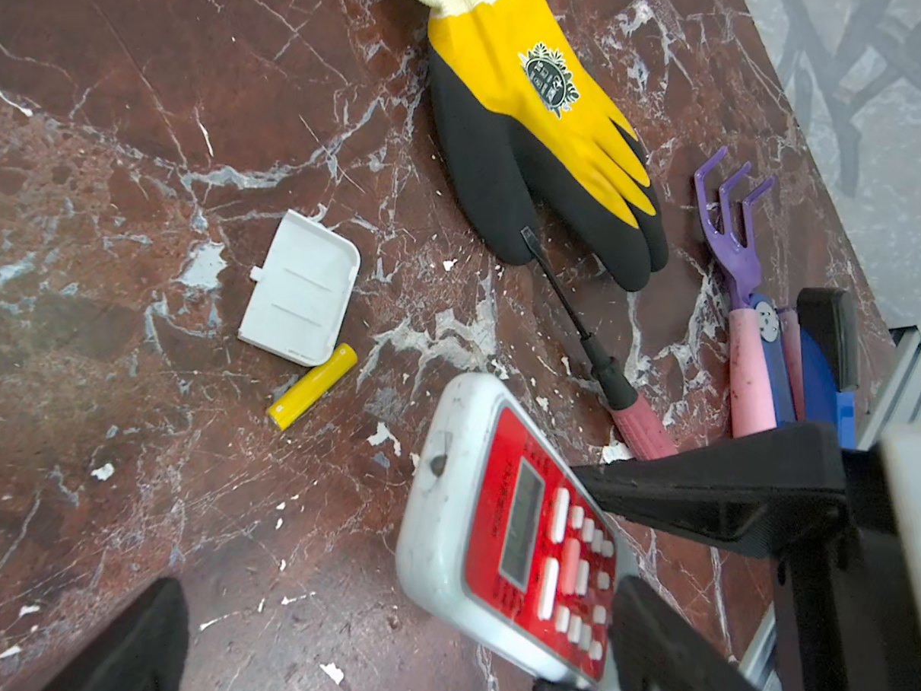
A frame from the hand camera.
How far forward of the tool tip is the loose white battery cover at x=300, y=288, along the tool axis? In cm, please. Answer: 14.2
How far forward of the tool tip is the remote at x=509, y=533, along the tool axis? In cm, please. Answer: 2.8
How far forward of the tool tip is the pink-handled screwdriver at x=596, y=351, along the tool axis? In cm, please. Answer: 18.3
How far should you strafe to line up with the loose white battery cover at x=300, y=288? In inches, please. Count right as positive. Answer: -1.6
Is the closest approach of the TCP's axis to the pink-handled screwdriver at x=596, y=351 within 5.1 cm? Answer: No.
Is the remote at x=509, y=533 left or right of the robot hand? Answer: right
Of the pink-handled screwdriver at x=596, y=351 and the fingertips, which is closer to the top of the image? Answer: The pink-handled screwdriver at x=596, y=351.
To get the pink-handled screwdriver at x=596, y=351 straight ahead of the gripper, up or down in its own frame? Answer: down
